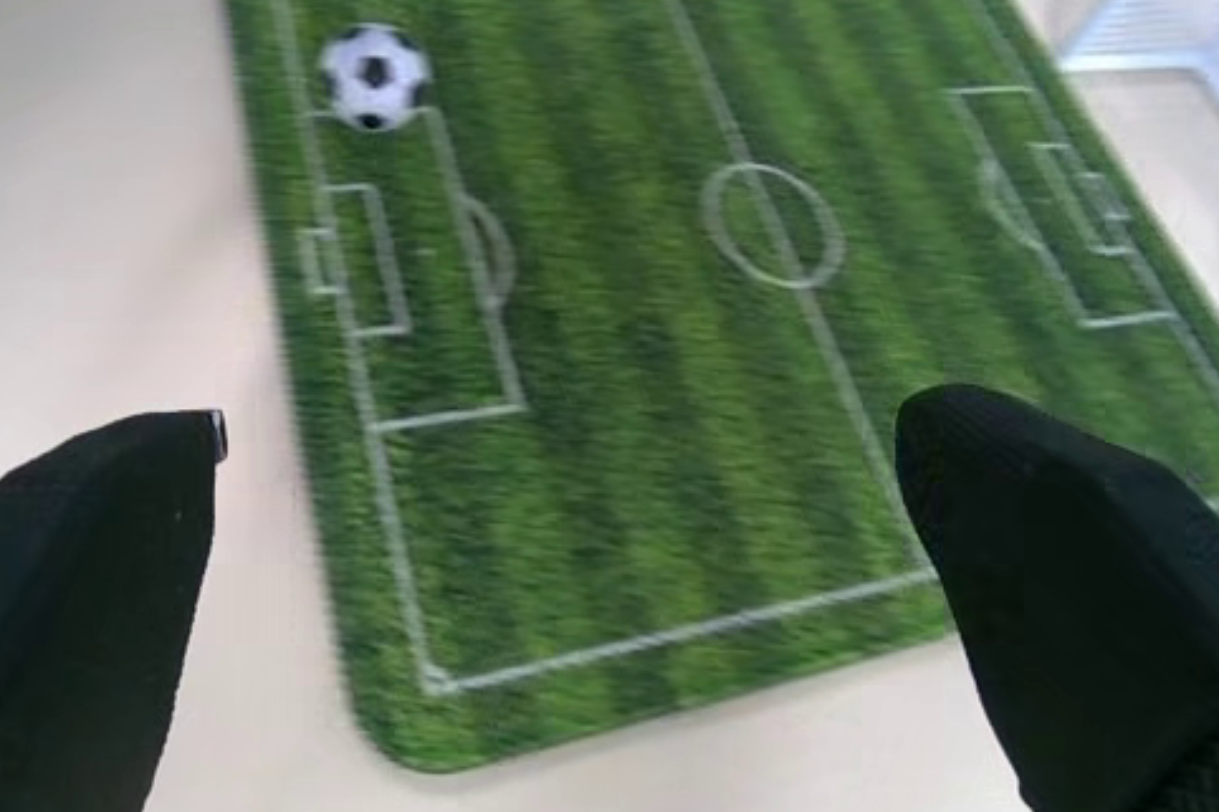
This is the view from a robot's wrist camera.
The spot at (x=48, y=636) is 0.10 m above the work surface.
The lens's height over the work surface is 0.18 m.
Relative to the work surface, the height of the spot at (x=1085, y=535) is 0.12 m.
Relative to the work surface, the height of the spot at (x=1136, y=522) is 0.12 m.
